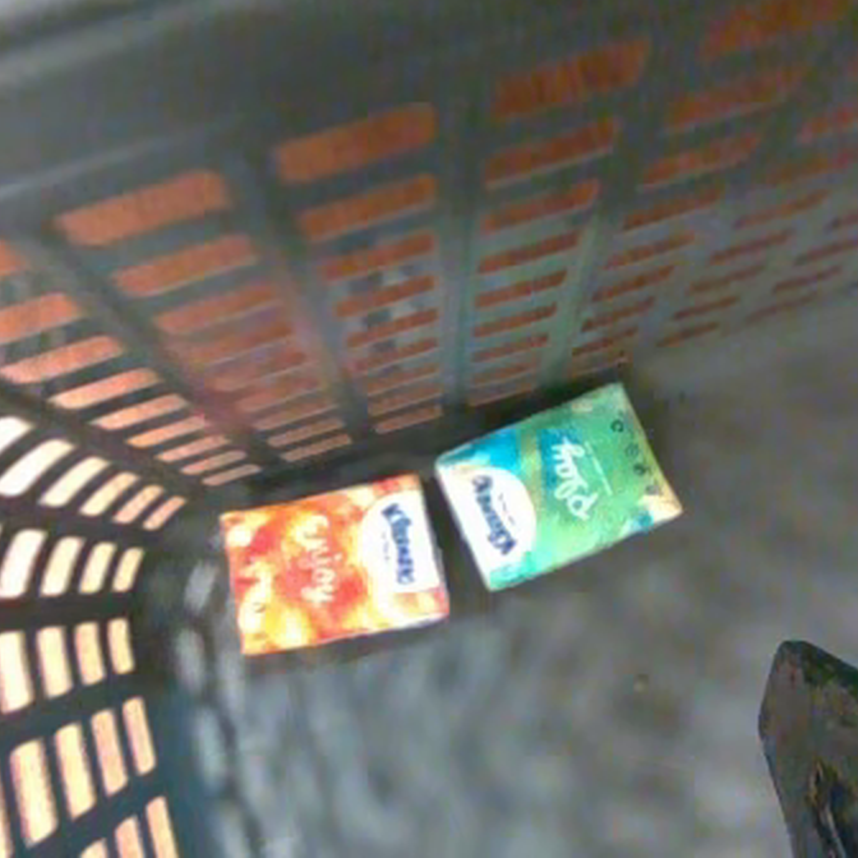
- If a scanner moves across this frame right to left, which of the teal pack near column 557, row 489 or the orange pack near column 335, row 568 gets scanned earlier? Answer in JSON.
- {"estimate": "the teal pack"}
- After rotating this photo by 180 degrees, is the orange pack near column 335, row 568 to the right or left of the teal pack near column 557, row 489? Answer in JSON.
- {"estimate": "right"}
